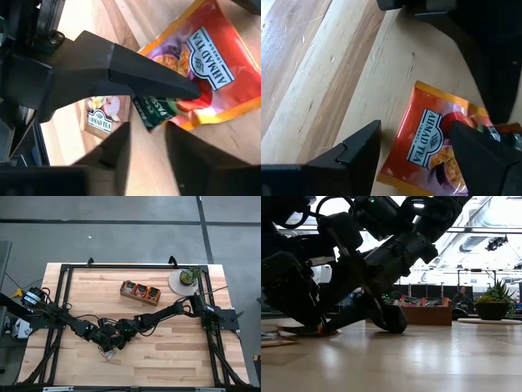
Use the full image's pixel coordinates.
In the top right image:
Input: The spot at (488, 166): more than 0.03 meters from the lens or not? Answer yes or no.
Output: Yes.
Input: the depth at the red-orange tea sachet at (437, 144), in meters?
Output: The camera is 0.106 meters from the red-orange tea sachet at (437, 144).
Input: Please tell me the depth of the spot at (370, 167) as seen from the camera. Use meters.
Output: 0.082 meters or so.
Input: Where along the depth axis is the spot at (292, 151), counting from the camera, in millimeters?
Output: It's roughly 121 millimeters from the lens.
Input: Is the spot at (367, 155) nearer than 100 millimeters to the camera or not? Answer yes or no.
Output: Yes.
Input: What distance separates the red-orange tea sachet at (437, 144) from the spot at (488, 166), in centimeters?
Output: 4.2 centimeters
